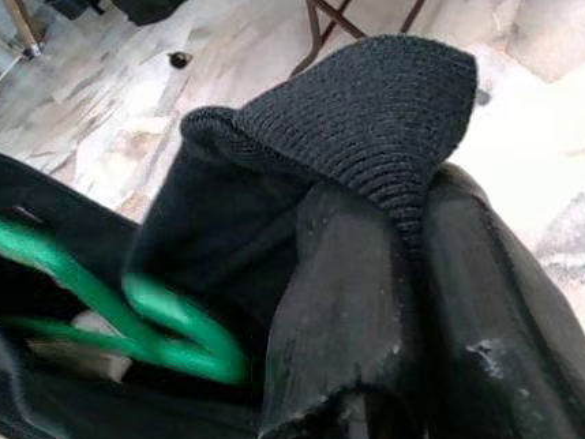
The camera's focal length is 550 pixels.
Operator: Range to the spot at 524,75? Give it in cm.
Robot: 123.7 cm
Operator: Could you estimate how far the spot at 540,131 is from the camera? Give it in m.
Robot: 1.098 m
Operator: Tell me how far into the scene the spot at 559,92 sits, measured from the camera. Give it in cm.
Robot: 112.9 cm
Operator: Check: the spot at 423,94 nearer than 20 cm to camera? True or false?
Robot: true
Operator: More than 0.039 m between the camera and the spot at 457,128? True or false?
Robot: true
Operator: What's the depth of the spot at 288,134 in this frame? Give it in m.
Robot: 0.080 m
